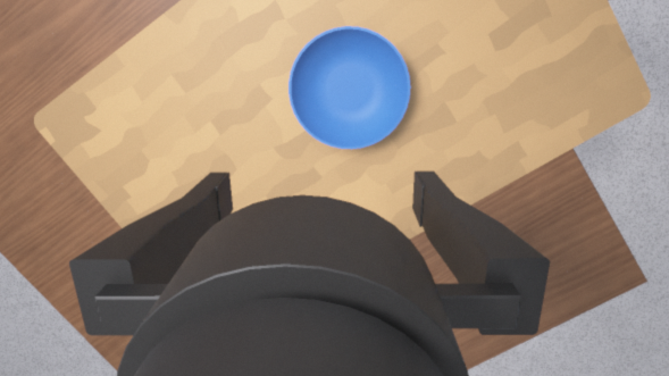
how much to nudge the hand left or right for the bowl at (349, 88)
Reply in plain English.
Answer:
I need to move sideways to line up with the bowl at (349, 88), and the move is 19 mm to the right.
how much to nudge the hand left or right for the point at (227, 33)
Reply in plain English.
Answer:
I need to move sideways to line up with the point at (227, 33), and the move is 133 mm to the left.
how much to nudge the hand left or right for the point at (409, 197)
Reply in plain English.
Answer:
I need to move sideways to line up with the point at (409, 197), and the move is 102 mm to the right.
